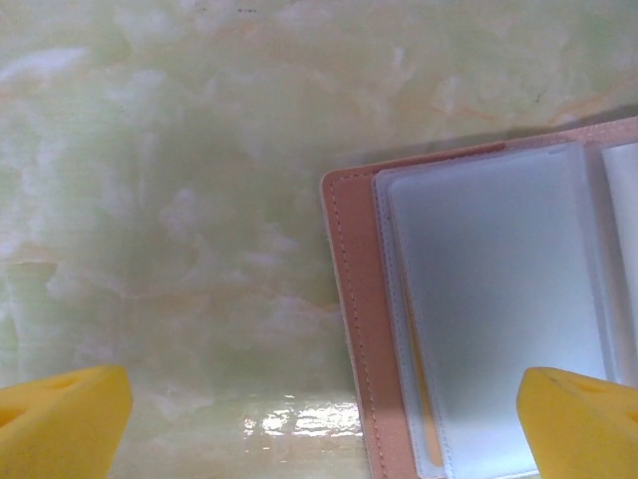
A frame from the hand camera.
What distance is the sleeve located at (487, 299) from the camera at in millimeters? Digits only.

120

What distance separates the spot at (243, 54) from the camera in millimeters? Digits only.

122

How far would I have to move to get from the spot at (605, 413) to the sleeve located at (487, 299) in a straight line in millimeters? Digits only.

55

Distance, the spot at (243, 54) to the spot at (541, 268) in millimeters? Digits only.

115

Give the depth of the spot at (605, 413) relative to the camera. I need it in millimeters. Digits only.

66

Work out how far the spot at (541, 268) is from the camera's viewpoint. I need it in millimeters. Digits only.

121

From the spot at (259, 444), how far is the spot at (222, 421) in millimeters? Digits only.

14

